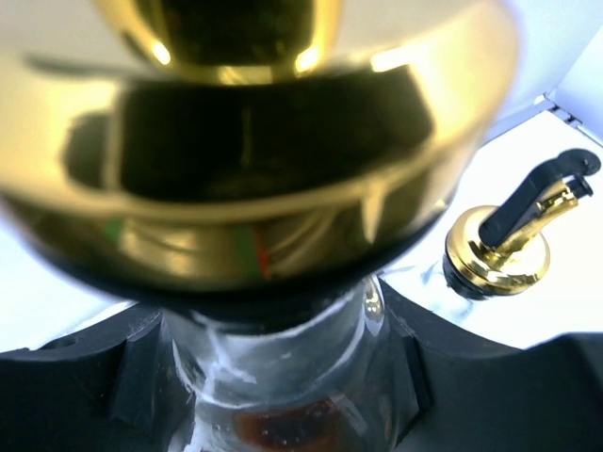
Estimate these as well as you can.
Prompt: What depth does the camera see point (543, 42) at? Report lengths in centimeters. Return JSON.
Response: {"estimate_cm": 45.2}

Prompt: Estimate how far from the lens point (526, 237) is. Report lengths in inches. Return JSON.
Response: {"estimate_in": 4.6}

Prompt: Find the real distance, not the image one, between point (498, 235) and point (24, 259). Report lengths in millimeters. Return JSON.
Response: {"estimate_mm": 307}

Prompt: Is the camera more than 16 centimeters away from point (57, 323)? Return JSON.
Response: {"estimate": true}

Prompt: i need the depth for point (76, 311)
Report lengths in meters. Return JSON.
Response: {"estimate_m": 0.346}

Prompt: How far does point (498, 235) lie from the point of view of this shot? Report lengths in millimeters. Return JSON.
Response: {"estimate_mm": 122}

